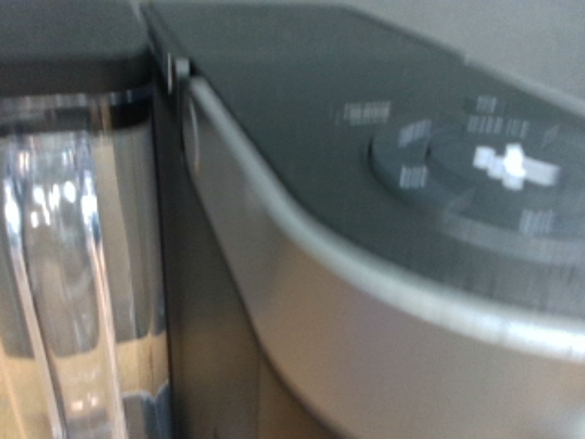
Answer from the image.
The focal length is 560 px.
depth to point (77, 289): 20 centimeters.
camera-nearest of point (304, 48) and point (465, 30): Point (304, 48).
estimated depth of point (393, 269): 9 centimeters.
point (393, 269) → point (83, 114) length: 15 centimeters.
